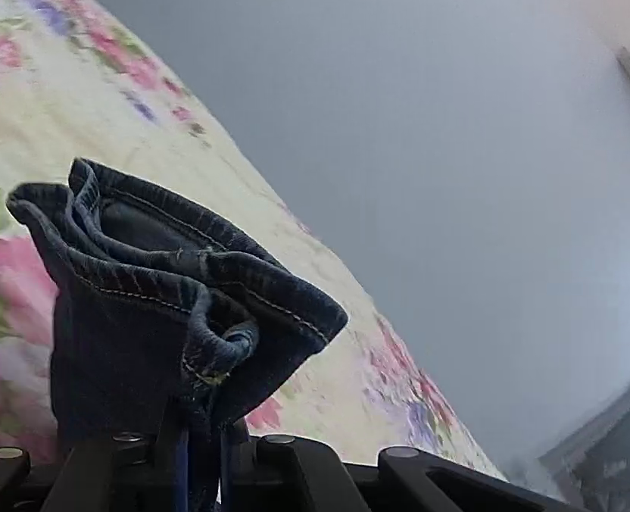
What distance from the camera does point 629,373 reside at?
2.42 metres

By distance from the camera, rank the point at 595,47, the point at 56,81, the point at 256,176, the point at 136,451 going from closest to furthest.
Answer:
1. the point at 136,451
2. the point at 56,81
3. the point at 256,176
4. the point at 595,47

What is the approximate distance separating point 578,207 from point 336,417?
1.98 m

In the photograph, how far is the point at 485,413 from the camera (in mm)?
2466

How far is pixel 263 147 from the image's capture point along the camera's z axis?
2.12 m

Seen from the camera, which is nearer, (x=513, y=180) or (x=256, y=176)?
(x=256, y=176)

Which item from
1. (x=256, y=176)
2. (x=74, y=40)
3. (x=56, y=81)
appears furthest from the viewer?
(x=256, y=176)

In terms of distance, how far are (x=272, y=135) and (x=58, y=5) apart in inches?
54.92

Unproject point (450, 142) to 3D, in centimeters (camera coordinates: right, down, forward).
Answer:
(53.6, -44.0, 213.5)

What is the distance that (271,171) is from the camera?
7.024 feet

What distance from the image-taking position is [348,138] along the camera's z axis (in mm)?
2121

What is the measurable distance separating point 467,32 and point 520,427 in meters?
1.76

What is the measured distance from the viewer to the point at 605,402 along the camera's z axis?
2466 millimetres

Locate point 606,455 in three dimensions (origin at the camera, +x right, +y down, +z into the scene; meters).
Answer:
(1.570, 0.998, 2.547)

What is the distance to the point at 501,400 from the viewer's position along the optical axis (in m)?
2.45

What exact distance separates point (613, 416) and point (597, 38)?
69.02 inches

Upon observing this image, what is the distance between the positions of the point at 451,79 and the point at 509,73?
0.813ft

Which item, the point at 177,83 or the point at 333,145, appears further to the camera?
the point at 333,145

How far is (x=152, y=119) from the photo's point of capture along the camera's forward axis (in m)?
0.77

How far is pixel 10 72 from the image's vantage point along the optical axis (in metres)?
0.47

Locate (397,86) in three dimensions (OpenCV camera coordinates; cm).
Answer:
(33.2, -64.1, 208.3)

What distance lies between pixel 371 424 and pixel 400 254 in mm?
1572

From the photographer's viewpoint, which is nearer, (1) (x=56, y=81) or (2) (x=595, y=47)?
(1) (x=56, y=81)
